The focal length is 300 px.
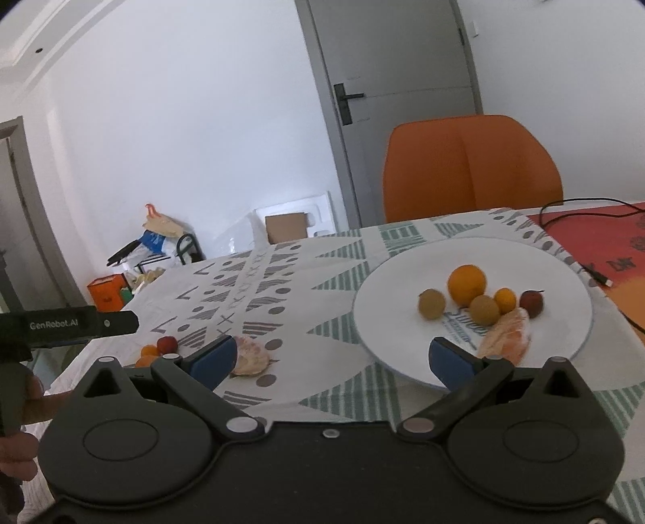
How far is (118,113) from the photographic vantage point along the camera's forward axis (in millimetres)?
1495

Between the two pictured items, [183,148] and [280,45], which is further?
[183,148]

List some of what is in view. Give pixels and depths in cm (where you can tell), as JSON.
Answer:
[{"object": "white plate", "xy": [403, 354], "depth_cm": 21.3}, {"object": "red mat", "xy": [616, 250]}]

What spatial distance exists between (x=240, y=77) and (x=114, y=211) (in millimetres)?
1369

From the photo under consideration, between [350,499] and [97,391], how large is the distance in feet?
0.242

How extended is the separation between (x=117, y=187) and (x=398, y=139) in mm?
2049

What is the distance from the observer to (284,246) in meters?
0.516

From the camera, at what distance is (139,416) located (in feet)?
0.168

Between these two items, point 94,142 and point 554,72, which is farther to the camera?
point 94,142

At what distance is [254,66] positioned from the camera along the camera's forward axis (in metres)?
1.371

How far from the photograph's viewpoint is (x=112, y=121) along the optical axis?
4.982 feet

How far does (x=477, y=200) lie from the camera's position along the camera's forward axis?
2.266 feet

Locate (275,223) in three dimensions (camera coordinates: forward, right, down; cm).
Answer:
(173.2, -32.7, -25.5)

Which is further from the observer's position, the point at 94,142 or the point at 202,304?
the point at 94,142

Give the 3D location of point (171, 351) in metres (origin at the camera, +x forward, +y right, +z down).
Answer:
(0.299, -0.181, 0.096)

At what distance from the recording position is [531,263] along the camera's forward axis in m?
0.250

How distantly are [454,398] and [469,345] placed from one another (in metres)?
0.178

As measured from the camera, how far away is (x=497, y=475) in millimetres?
37
